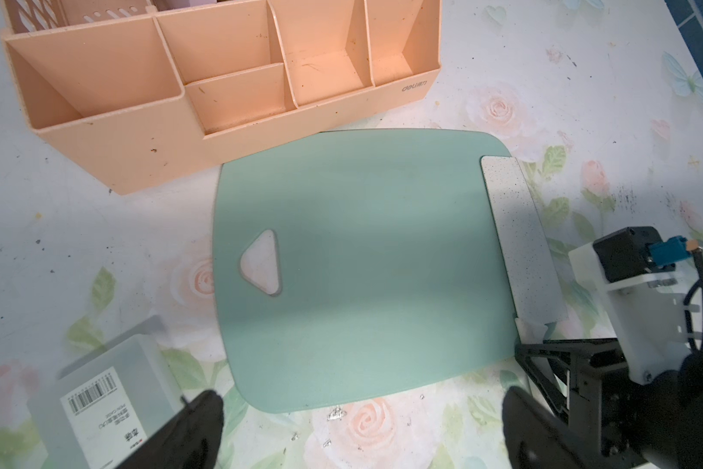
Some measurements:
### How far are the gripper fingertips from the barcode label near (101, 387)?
22cm.

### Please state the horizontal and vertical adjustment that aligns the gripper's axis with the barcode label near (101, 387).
Left by 18cm / down by 10cm.

